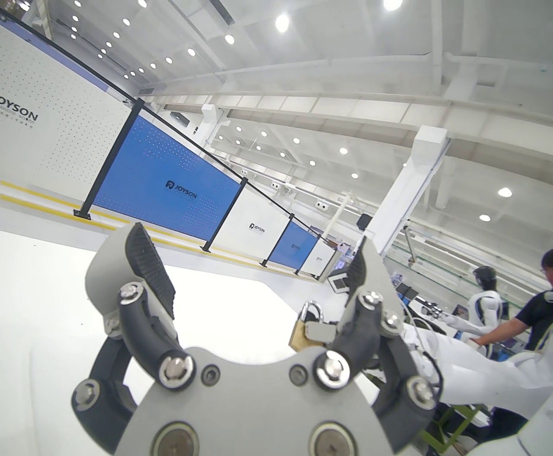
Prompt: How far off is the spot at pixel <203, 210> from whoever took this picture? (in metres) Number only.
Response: 2.60

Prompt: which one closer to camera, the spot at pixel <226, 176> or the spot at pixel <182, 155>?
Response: spot at pixel <182, 155>

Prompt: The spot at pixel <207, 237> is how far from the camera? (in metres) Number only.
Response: 2.84

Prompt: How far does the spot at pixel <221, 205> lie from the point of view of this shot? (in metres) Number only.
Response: 2.75

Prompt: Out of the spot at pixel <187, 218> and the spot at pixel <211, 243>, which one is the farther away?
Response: spot at pixel <211, 243>

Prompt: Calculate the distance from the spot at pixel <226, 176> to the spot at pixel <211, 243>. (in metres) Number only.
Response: 0.95

